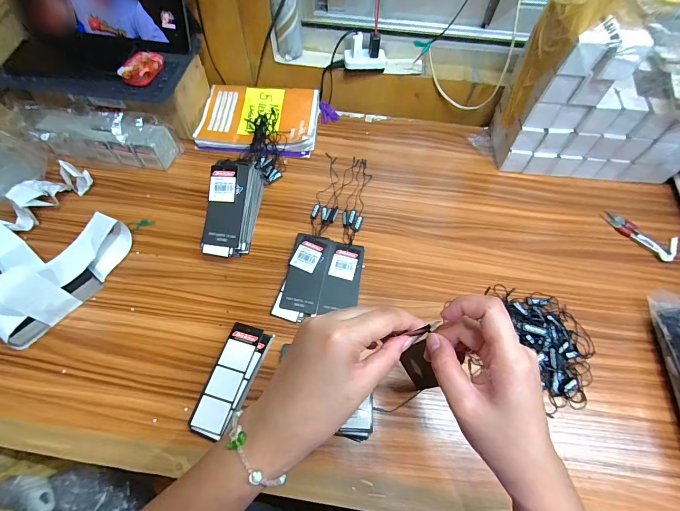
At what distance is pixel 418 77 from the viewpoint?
60.4 cm

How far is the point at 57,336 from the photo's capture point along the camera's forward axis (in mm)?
426

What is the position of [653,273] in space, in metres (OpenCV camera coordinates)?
(0.453, 0.026, 0.491)

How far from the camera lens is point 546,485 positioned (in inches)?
8.34

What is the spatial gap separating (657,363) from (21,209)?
2.872ft

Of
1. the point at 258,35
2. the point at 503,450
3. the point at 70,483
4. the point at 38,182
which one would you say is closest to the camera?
the point at 503,450

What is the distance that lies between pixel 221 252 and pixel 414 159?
14.44 inches

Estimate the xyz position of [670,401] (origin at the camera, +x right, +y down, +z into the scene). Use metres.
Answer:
(0.390, 0.173, 0.402)

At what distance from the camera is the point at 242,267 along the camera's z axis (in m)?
0.480

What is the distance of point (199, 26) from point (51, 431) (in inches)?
23.67

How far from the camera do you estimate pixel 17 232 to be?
487mm

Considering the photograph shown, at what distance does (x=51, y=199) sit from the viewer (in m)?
0.514

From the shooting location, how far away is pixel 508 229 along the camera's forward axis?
0.519m

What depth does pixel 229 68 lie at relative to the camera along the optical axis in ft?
2.095

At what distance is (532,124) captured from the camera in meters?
0.507

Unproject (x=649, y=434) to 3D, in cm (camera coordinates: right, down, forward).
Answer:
(35.5, 20.6, 39.0)

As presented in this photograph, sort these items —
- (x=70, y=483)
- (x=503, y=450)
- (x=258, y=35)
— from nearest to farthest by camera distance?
(x=503, y=450)
(x=70, y=483)
(x=258, y=35)

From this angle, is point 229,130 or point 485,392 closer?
point 485,392

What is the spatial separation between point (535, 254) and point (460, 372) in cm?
35.4

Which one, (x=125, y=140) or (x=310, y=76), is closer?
(x=125, y=140)

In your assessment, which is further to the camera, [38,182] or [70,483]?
[38,182]

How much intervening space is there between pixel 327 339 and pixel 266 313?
250 millimetres

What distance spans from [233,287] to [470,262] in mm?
337
